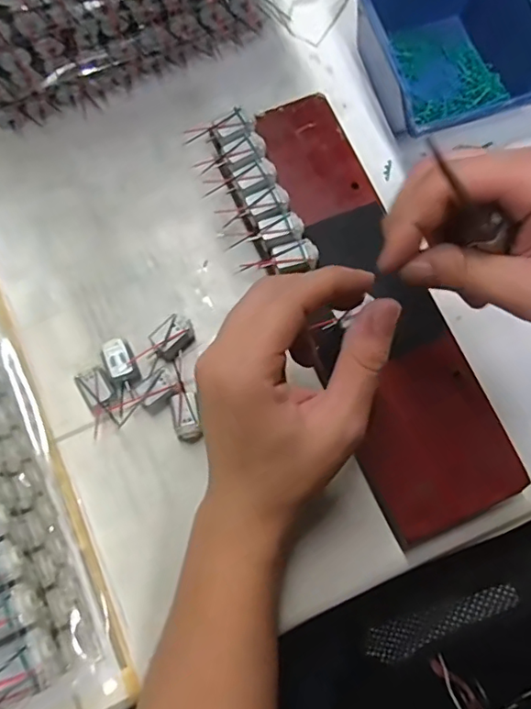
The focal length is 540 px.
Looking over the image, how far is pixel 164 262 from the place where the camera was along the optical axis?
1.219 feet

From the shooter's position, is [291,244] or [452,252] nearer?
[452,252]

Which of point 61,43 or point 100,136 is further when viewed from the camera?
point 100,136

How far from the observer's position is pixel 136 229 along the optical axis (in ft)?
1.233

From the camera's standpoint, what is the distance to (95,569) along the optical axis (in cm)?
32.8

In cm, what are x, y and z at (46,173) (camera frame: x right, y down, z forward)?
(-15.8, -13.0, 38.3)

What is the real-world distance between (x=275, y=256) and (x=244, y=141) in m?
0.081

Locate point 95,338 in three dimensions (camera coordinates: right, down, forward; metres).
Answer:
(-0.114, -0.011, 0.358)

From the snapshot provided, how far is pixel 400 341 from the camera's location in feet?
1.098

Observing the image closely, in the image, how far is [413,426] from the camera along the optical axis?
32.8 centimetres

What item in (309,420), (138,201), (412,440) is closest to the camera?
(309,420)

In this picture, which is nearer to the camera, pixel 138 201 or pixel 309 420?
pixel 309 420

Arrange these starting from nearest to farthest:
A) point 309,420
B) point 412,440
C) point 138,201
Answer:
point 309,420 → point 412,440 → point 138,201

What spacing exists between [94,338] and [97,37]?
19.7 cm

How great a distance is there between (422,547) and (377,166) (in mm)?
262

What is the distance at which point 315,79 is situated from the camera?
407 millimetres

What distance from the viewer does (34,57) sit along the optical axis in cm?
34.0

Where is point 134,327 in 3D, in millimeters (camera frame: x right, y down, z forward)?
(-89, -18, 362)

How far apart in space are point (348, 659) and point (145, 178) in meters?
0.398

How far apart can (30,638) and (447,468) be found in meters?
0.239

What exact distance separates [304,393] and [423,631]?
25.4cm

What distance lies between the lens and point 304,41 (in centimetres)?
41.4

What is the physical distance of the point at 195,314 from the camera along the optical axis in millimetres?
365
